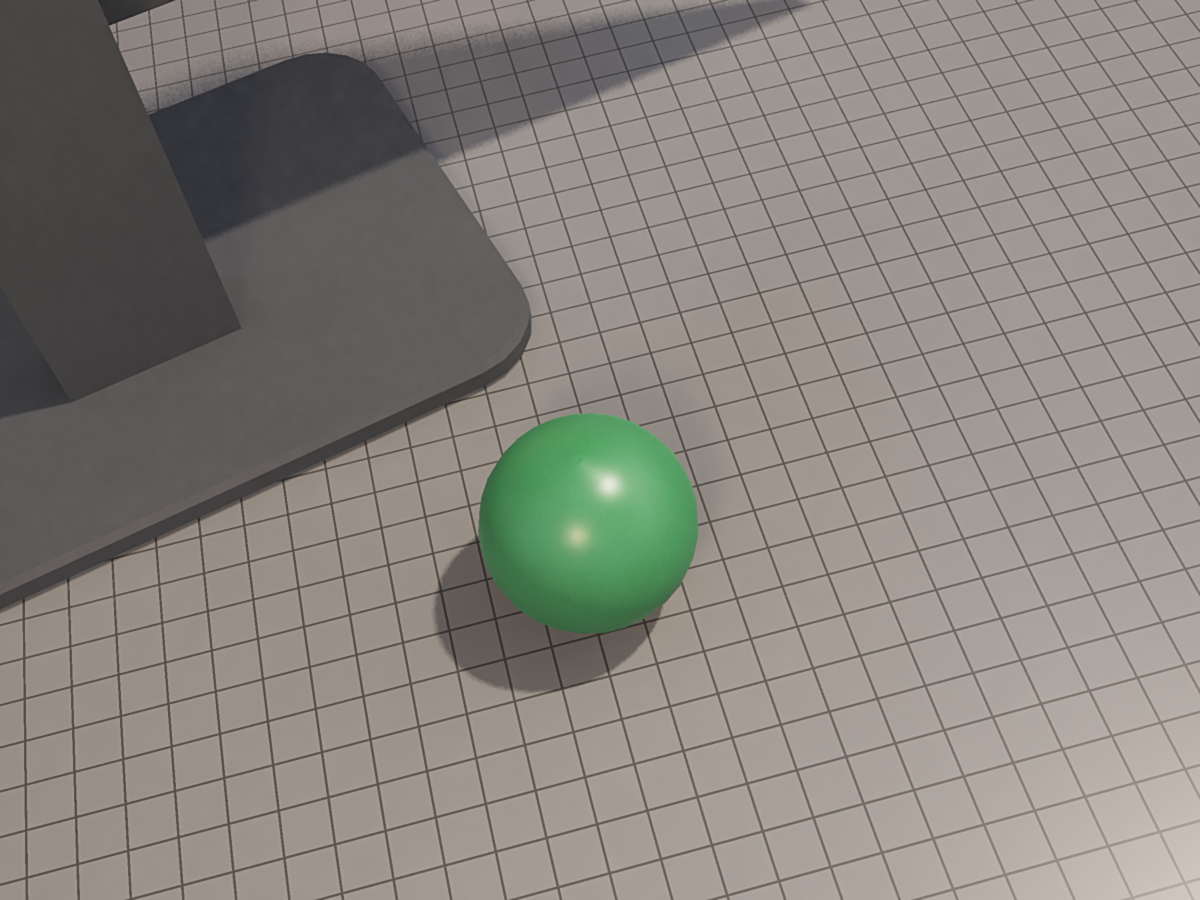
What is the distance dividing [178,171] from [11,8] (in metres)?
0.15

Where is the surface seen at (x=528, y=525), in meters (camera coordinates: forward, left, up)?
(0.360, 0.017, -0.018)

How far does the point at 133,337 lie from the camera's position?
44.2cm

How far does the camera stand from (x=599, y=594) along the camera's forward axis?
361mm

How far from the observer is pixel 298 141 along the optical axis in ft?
1.67

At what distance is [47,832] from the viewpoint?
37.8 cm

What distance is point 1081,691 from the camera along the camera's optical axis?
37.5 centimetres

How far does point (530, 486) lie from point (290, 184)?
18.7 centimetres

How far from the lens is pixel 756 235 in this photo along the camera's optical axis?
0.48 meters

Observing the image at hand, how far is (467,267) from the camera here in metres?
0.47

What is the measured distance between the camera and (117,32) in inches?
22.44

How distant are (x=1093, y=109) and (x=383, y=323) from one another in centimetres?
24.6

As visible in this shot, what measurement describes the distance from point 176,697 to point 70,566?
2.08 inches

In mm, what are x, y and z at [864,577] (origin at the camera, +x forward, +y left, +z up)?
(400, -71, -34)

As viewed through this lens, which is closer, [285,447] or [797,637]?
[797,637]

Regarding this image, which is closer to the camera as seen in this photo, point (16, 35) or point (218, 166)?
point (16, 35)

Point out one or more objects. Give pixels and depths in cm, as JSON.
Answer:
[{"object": "ball", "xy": [588, 523], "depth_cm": 35.6}]

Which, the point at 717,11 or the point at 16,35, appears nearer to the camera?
the point at 16,35
